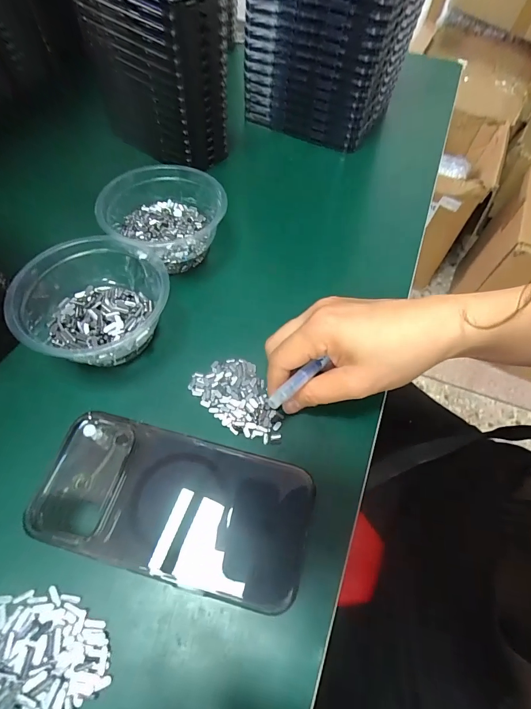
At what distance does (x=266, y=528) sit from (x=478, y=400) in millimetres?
386

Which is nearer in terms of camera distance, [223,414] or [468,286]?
[223,414]

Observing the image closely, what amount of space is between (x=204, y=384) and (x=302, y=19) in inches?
15.92

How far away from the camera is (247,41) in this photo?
0.428 meters

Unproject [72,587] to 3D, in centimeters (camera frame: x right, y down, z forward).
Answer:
(-11.4, 13.8, 21.3)

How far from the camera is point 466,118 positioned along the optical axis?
49.98 inches

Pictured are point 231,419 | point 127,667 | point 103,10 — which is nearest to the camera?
point 127,667

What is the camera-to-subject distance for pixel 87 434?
21.5cm

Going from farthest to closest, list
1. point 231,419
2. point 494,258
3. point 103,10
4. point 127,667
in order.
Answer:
1. point 494,258
2. point 103,10
3. point 231,419
4. point 127,667

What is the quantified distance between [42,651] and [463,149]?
1664 mm

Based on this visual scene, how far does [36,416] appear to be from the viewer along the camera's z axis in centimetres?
26.1

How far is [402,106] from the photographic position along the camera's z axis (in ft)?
2.324

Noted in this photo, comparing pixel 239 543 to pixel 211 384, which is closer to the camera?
pixel 239 543

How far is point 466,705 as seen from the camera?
28.1cm

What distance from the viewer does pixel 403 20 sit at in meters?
0.410

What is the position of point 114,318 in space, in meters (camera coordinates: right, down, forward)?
(-0.125, -0.030, 0.298)

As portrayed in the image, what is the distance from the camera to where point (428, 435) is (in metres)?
0.439

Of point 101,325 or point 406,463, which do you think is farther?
point 406,463

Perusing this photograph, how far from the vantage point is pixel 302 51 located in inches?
15.96

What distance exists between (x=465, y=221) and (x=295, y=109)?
2.967 feet

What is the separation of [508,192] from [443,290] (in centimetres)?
38.1

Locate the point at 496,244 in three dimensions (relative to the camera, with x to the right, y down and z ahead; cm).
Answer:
(74.2, -35.2, 115.7)

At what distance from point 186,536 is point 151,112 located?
42.2 centimetres
